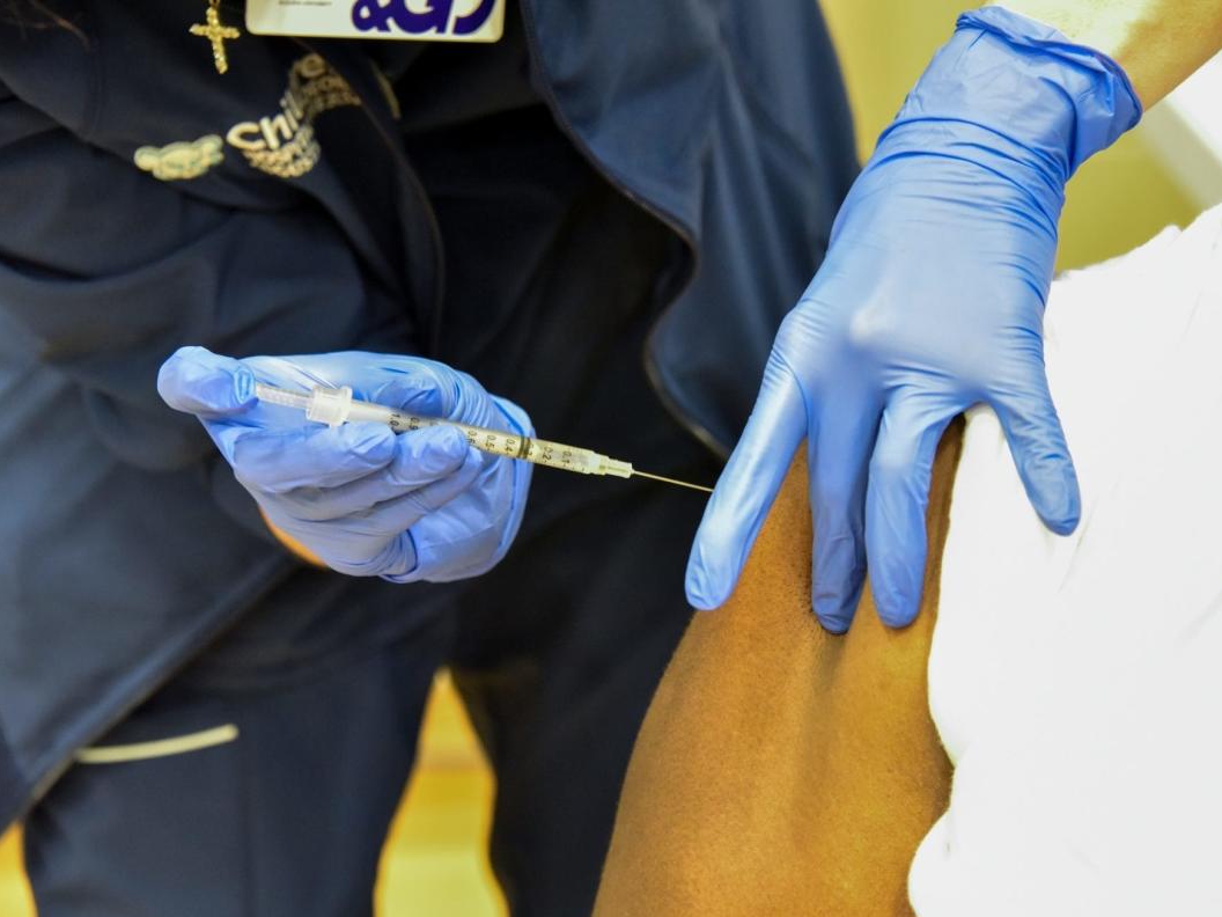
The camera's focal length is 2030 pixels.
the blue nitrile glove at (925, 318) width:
3.2 in.
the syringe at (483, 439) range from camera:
27.9 in.
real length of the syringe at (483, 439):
6.4 in.
